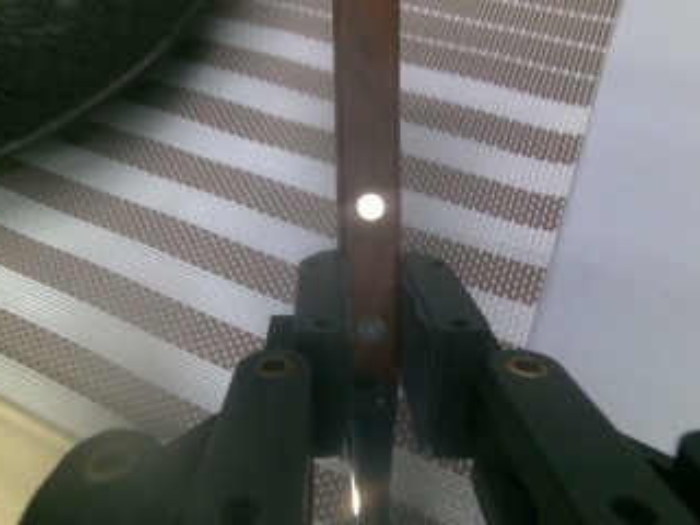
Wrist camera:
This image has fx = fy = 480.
<question>Guess how far the spot at pixel (x=296, y=375) is from the lens.</question>
<answer>2.5 inches.</answer>
<question>Camera distance of the spot at pixel (x=460, y=235)?</question>
<answer>Around 5.3 inches.</answer>
<question>Distance of the spot at pixel (x=18, y=106) from the lens?</question>
<answer>The depth is 5.8 inches.</answer>
<question>Let me know whether the spot at pixel (x=243, y=329) is farther from the camera than 3 inches.</question>
<answer>Yes</answer>
<question>distance camera the spot at pixel (x=230, y=285)</question>
<answer>Close to 5.3 inches.</answer>
